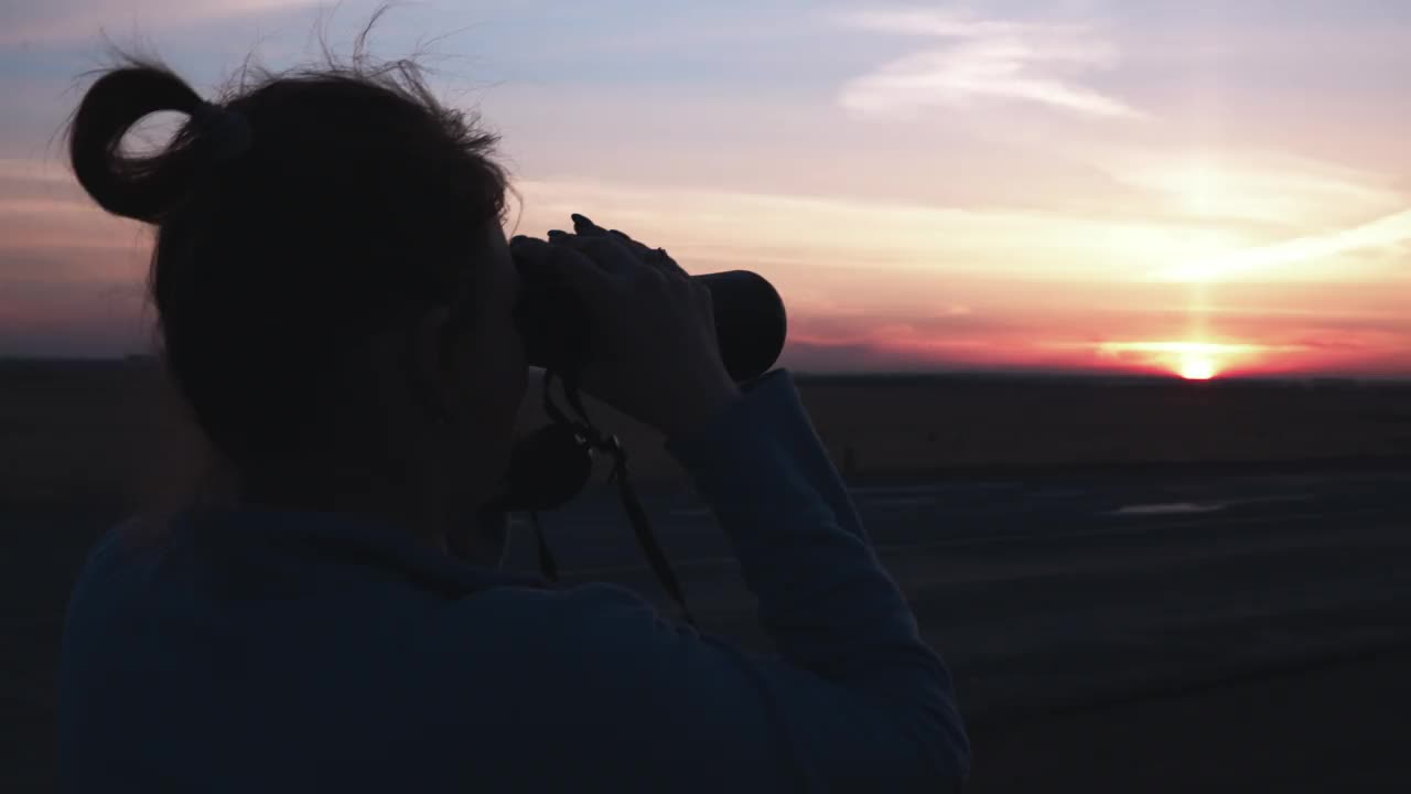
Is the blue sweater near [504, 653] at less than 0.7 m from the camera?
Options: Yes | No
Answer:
No
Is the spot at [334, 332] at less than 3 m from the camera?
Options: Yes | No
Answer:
Yes
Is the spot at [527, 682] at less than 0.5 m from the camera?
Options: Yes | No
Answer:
No
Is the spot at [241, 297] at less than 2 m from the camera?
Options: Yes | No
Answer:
Yes
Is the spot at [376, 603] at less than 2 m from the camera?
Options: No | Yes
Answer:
Yes
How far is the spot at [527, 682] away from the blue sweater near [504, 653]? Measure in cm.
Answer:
1.9 cm
